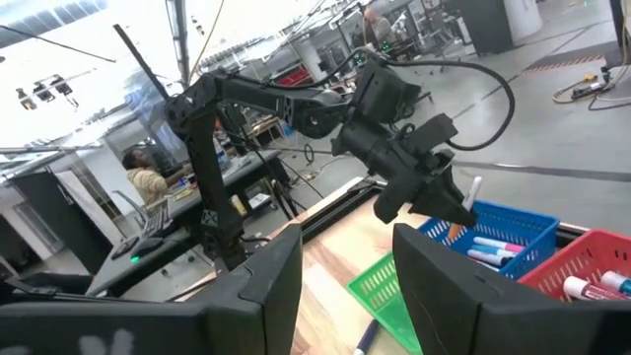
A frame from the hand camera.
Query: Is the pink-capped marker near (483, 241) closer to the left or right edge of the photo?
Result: right
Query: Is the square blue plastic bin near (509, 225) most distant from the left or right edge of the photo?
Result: left
